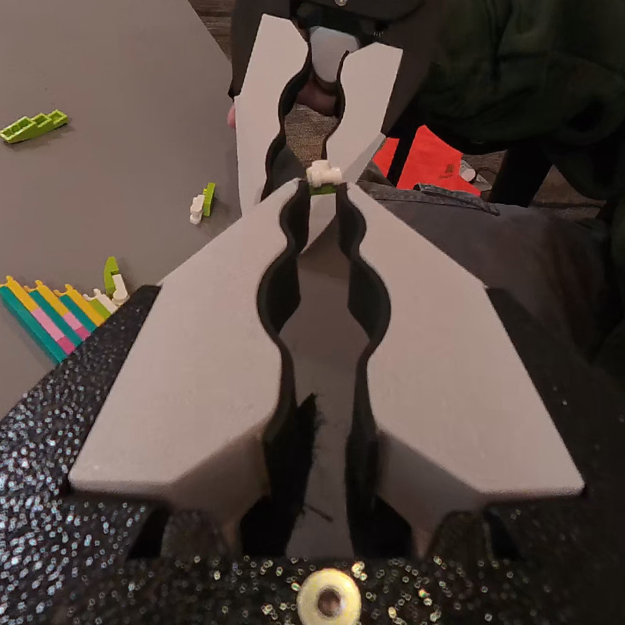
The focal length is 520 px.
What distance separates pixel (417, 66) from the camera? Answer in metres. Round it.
That's 0.22 metres.
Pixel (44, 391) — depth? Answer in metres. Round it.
0.08 metres from the camera.
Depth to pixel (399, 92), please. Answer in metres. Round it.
It's 0.22 metres away.
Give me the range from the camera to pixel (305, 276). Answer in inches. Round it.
Its depth is about 9 inches.
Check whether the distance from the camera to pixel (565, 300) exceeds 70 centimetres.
No.
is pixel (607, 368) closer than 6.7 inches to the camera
No.
